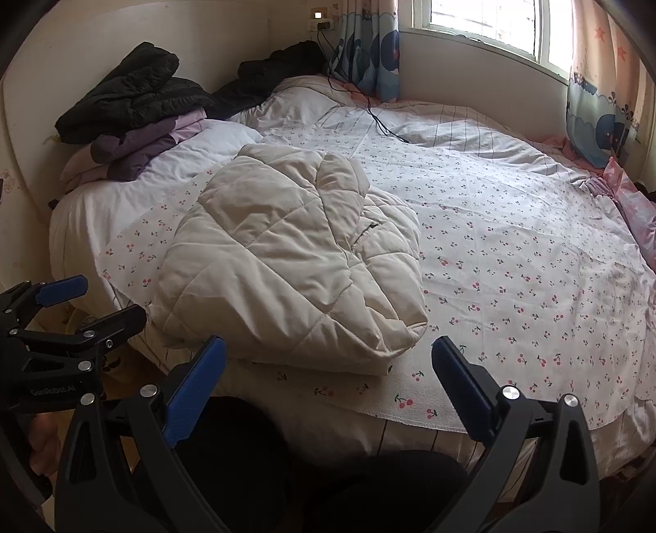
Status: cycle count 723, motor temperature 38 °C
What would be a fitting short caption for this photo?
Folded puffy jacket on a bed
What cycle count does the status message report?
The reported cycle count is 723.
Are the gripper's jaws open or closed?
The jaws are open, with a wide gap between the blue pads.
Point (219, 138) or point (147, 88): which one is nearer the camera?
Point (147, 88)
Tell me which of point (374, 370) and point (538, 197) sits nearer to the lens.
Point (374, 370)
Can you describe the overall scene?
A cream quilted item lies folded on a bed covered with a white sheet dotted with small red flowers. Dark and purple padded items are piled at the back left, and a bright window with patterned curtains is at the back right. Black gripper arms with blue pads reach in from the bottom of the view.
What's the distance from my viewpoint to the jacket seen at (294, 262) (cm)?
21.6 cm
